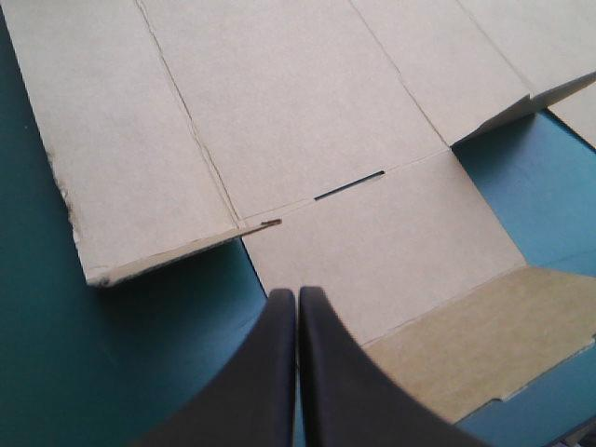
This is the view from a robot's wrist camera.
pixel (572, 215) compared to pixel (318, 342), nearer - Pixel (318, 342)
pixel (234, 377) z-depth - 7.7 centimeters
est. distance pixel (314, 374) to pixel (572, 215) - 34.9 centimeters
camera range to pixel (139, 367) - 27.3 centimeters
